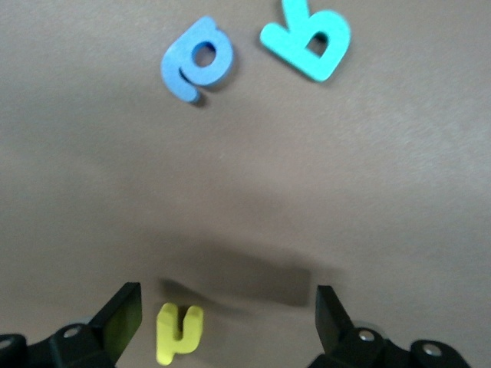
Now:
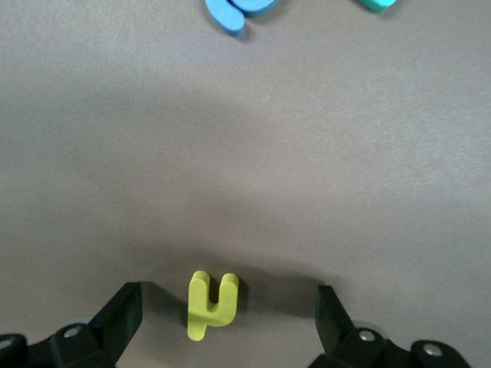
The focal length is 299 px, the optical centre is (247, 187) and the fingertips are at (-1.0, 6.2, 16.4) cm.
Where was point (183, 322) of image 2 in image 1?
[155, 347]
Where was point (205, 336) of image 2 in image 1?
[173, 361]
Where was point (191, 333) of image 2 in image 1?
[160, 359]
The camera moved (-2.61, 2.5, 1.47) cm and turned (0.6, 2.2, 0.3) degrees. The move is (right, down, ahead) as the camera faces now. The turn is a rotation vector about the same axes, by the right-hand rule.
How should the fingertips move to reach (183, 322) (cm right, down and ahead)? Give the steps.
Match in image 1: (155, 347)
Lens distortion: small
With the camera's turn undone = (155, 347) rotated by (-0.6, -2.2, -0.3) degrees = (143, 354)
Shift in x = 143 − 183 = -40 px
Pixels from centre = 143 − 247 = -104 px
Depth = (focal length × move right − pixels from centre × move ahead) ÷ shift = (299 × (-2.61) − (-104) × 1.47) ÷ (-40) = (-780.39 − (-152.88)) ÷ (-40) = -627.51 ÷ (-40) = 15.7 cm
Right of the camera = (x − centre x) × depth ÷ focal length = (183 − 247) × 15.7 ÷ 299 = -3.4 cm
Down from the camera = (y − centre y) × depth ÷ focal length = (322 − 187) × 15.7 ÷ 299 = 7.1 cm
Offset = (right, down, depth) − fingertips = (-3.4, 7.1, 15.7) − (-1.0, 6.2, 16.4) = (-2.4, 0.9, -0.7) cm
Between the fingers? maybe
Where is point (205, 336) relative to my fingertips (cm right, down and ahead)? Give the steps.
Match in image 1: (173, 361)
Lens distortion: small
With the camera's turn undone = (173, 361) rotated by (-0.6, -2.2, -0.3) degrees = (161, 367)
Shift in x = 161 − 205 = -44 px
Pixels from centre = 161 − 247 = -86 px
Depth = (focal length × move right − pixels from centre × move ahead) ÷ shift = (299 × (-2.61) − (-86) × 1.47) ÷ (-44) = (-780.39 − (-126.42)) ÷ (-44) = -653.97 ÷ (-44) = 14.9 cm
Right of the camera = (x − centre x) × depth ÷ focal length = (205 − 247) × 14.9 ÷ 299 = -2.1 cm
Down from the camera = (y − centre y) × depth ÷ focal length = (336 − 187) × 14.9 ÷ 299 = 7.4 cm
Offset = (right, down, depth) − fingertips = (-2.1, 7.4, 14.9) − (-1.0, 6.2, 16.4) = (-1.1, 1.2, -1.5) cm
Between the fingers? maybe
